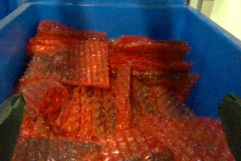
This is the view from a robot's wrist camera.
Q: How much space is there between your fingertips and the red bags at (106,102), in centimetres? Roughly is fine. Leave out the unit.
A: 24
